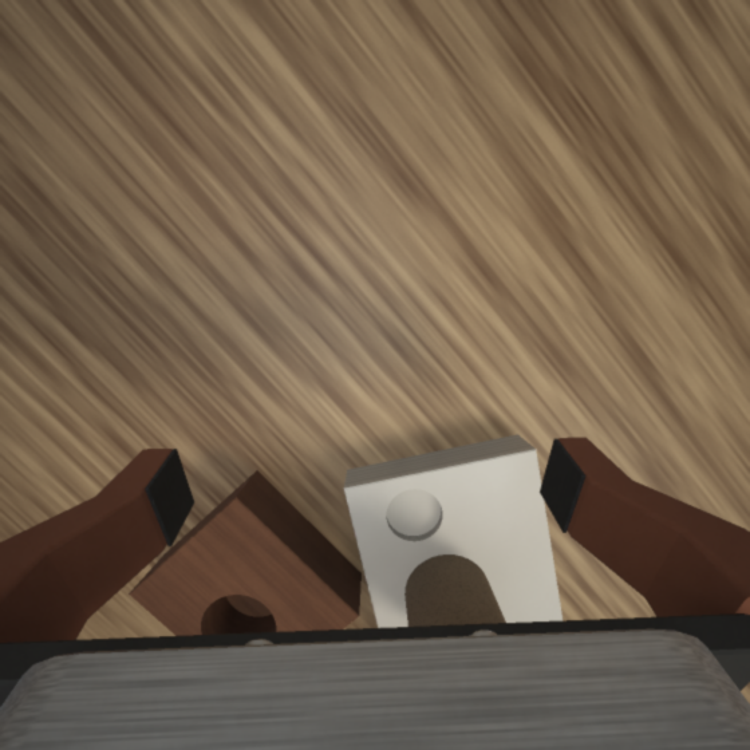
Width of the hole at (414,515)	23 mm
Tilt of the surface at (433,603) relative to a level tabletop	90 deg
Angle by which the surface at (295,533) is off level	90 deg
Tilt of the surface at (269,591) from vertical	90 deg
